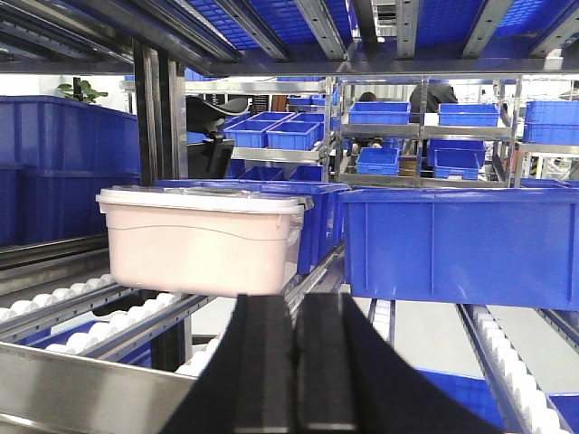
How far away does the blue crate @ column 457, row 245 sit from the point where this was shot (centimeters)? 65.9 centimeters
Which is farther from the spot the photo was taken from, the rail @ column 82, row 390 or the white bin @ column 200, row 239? the white bin
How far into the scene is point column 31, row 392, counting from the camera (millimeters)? 385 millimeters
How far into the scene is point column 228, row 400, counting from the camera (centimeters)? 7.6 centimeters
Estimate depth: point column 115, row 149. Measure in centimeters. 110.6 centimeters
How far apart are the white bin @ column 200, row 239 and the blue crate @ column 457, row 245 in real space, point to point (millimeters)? 373 millimeters
